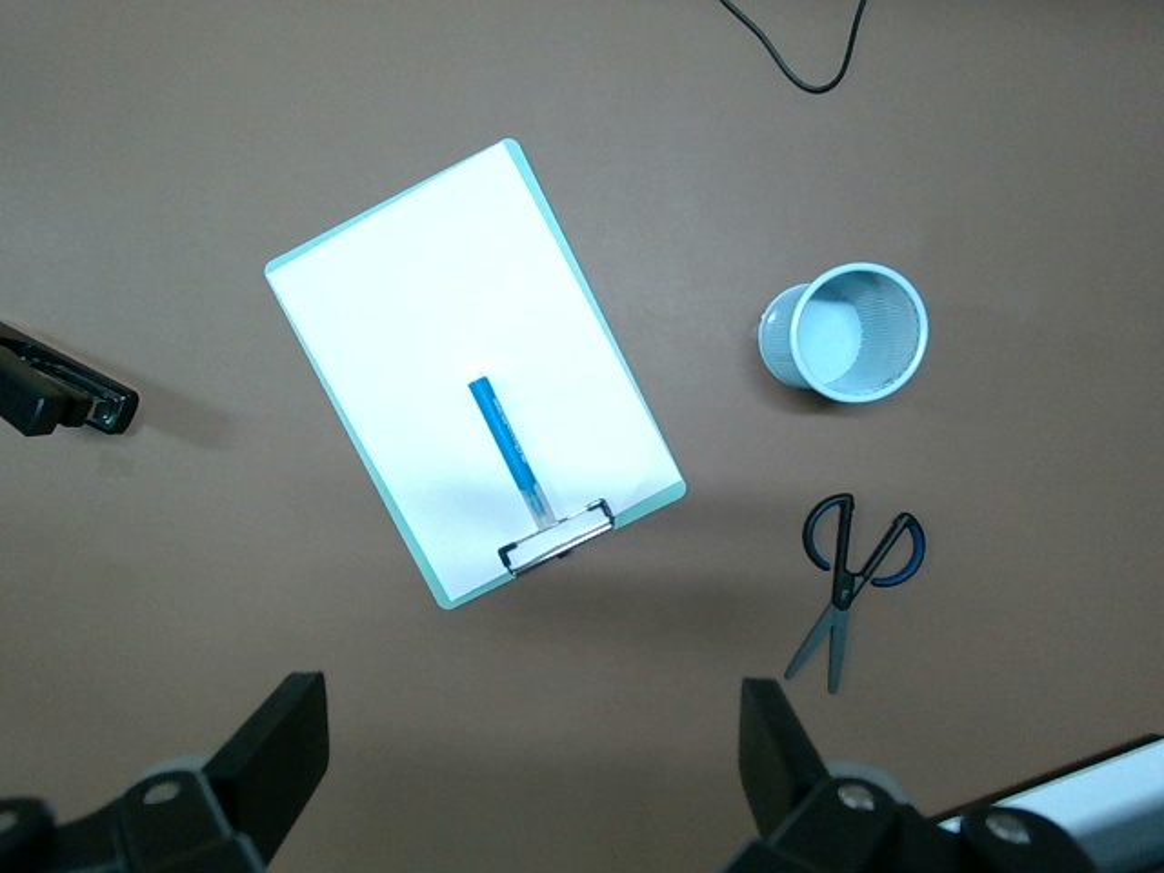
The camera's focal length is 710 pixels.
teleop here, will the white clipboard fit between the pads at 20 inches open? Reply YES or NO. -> YES.
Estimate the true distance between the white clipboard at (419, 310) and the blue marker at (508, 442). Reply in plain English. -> Around 4.9 inches.
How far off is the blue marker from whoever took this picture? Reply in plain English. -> The camera is 21.4 inches from the blue marker.
